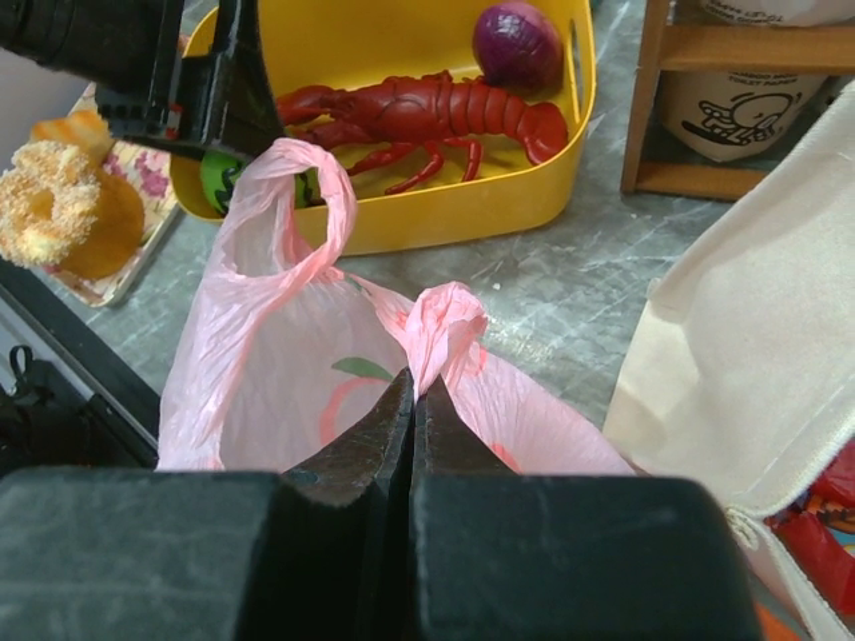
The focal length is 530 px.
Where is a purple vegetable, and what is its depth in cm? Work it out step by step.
Pixel: (517, 46)
Opposite edges: (473, 46), (561, 46)
Span in the image = 561 - 473 = 88 px
Real span ≈ 7.0 cm
Depth = focal length * real span / span in the image = 530 * 7.0 / 88 = 42.2 cm
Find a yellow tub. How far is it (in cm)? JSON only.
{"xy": [318, 40], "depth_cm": 45.7}
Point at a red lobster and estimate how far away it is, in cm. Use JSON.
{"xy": [429, 112], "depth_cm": 40.6}
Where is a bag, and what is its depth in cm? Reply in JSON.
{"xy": [735, 399], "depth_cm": 24.3}
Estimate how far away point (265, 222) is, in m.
0.326
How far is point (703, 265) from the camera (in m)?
0.278
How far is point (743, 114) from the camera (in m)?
0.334
